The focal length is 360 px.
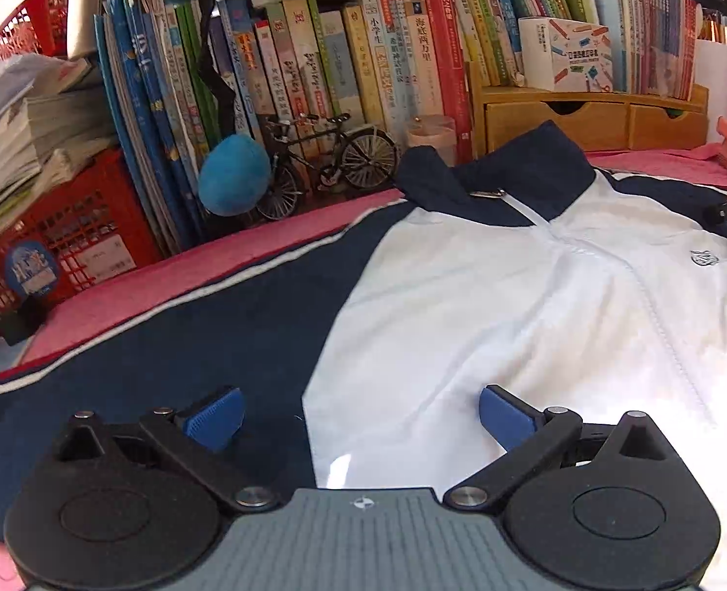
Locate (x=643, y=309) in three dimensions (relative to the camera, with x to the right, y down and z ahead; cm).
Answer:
(15.6, 0.7, 16.0)

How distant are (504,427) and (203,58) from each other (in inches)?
14.11

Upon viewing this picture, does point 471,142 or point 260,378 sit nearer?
point 260,378

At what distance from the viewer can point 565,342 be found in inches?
5.99

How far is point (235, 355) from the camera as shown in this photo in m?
0.20

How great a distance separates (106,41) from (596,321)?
0.44 metres

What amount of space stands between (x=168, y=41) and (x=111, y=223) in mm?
188

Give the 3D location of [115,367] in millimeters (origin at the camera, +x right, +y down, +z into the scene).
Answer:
(-178, 51, 214)

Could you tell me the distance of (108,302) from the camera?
0.993 ft

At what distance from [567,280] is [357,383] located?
0.431 feet

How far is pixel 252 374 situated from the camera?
0.605ft

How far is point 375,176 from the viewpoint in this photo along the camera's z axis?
37.8 centimetres

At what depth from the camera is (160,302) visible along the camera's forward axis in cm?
26.4

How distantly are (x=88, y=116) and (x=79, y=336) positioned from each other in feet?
0.72

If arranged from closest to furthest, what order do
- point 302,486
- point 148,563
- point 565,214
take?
point 148,563
point 302,486
point 565,214

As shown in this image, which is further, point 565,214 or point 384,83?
point 384,83

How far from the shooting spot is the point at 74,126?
24.0 centimetres

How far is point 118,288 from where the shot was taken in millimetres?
317

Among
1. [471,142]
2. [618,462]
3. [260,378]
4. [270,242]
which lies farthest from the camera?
[471,142]

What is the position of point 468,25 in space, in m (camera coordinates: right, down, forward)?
(0.127, -0.328, 0.341)

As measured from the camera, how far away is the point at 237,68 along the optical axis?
0.29m

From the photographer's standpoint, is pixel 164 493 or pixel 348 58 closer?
pixel 164 493

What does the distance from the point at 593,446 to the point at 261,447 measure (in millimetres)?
132
